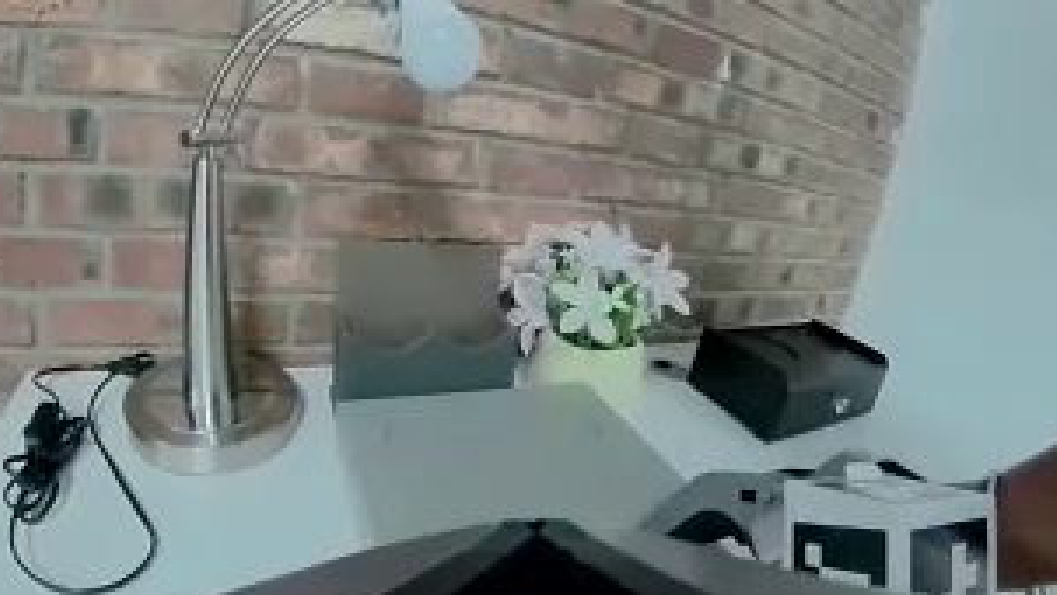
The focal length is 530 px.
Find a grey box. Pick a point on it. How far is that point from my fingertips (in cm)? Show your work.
Where the fingertips would meet: pixel (563, 513), depth ≈ 11.0 cm
Grey box: pixel (421, 327), depth ≈ 48.7 cm
Ahead = object depth − fingertip depth = 48.7 − 11.0 = 37.7 cm
Right of the fingertips ≈ -10.7 cm
Down from the fingertips ≈ 0.0 cm
Distance = √(ahead² + right² + down²) = √(37.7² + (-10.7)² + 0.0²) = 39.2 cm
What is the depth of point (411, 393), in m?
0.443
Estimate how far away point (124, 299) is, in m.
0.430
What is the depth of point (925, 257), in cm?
86.9
